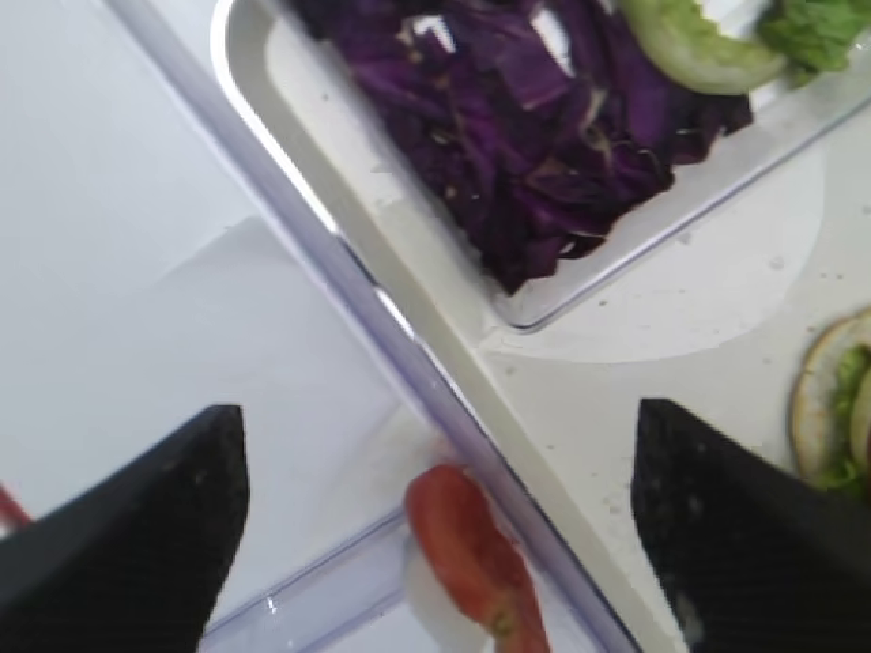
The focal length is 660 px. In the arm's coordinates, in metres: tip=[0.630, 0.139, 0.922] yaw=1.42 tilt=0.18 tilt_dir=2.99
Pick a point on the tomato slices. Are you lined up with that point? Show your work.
Tomato slices: pixel (470, 558)
Going straight down, the gripper lands at: (436, 303)
Gap right in the image ~ 0.010 m
Gap up in the image ~ -0.073 m
Image right, in the arm's axes = (cos(yaw), sin(yaw)) = (cos(1.42), sin(1.42)) = (0.150, 0.989)
Image up, in the arm's axes = (-sin(yaw), cos(yaw)) = (-0.989, 0.150)
Move = gap right * image right + gap up * image up = 0.010 * (0.150, 0.989) + (-0.073) * (-0.989, 0.150) = (0.074, -0.001) m
Goal = tip + move = (0.630, 0.139) + (0.074, -0.001) = (0.704, 0.138) m
Distance to move = sqrt(0.074**2 + (-0.001)**2) = 0.074 m
Lined up (within 0.02 m)? 0.074 >= 0.02, so no
